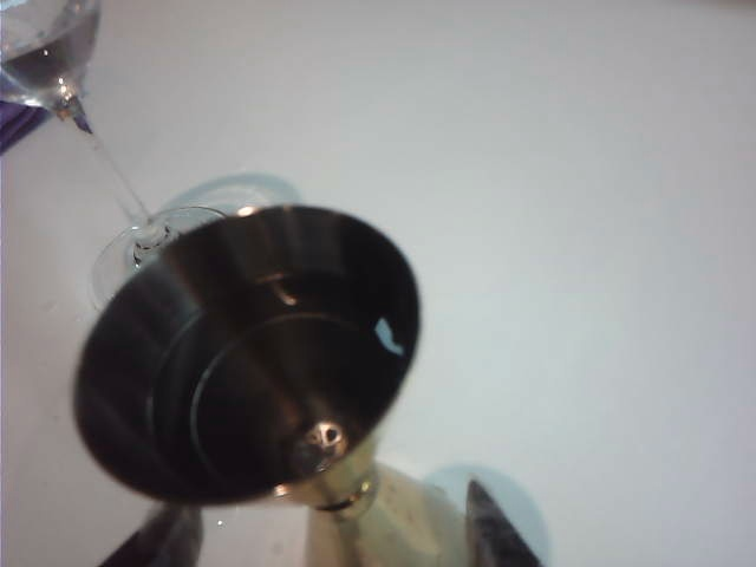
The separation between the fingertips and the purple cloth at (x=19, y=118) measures 38.6 cm.
